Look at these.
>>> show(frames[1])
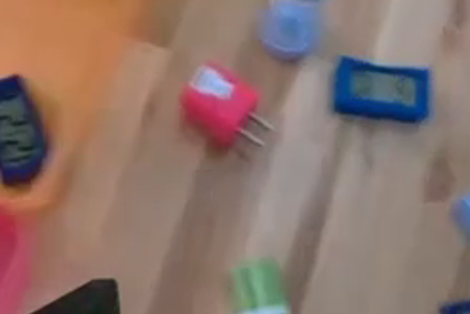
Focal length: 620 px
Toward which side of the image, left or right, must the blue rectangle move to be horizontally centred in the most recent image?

left

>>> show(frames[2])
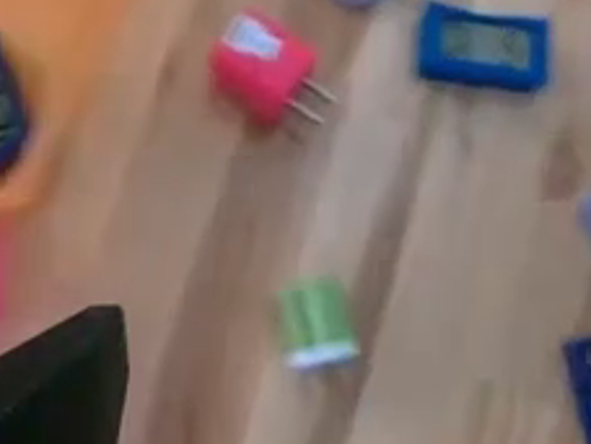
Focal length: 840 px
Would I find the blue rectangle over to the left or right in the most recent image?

right

